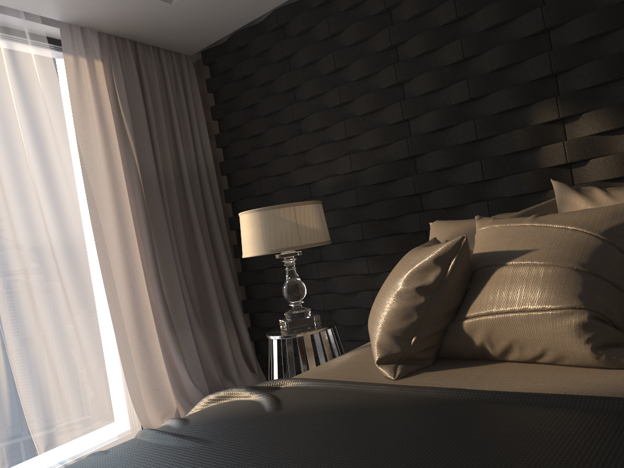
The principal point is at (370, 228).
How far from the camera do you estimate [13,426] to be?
8.35 ft

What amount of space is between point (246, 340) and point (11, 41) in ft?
7.33

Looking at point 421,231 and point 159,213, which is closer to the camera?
point 421,231

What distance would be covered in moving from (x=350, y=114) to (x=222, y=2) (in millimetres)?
1000

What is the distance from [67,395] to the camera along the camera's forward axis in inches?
112

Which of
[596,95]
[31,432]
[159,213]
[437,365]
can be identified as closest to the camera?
[437,365]

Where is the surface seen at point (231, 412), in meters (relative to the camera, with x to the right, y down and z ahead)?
(-0.37, 0.49, 1.43)

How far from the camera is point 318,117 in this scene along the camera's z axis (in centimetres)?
320

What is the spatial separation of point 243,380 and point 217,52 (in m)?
2.26

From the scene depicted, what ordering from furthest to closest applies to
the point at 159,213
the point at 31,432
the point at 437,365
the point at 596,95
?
the point at 159,213, the point at 31,432, the point at 596,95, the point at 437,365

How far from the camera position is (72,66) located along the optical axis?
3.09m

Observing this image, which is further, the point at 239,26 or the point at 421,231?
the point at 239,26

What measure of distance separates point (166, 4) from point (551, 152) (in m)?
2.28

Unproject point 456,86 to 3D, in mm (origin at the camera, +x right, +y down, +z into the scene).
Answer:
(421, -703, 2644)

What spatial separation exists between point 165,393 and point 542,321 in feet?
8.50

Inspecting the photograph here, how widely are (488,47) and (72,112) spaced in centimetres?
232

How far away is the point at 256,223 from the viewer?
2.60m

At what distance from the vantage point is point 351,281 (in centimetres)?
317

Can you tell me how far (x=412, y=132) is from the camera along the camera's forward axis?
113 inches

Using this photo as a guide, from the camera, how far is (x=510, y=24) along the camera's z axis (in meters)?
2.47

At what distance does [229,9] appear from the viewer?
10.6 ft

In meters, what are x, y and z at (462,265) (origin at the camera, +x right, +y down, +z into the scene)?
(0.27, 0.11, 1.58)

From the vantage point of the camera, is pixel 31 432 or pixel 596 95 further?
pixel 31 432
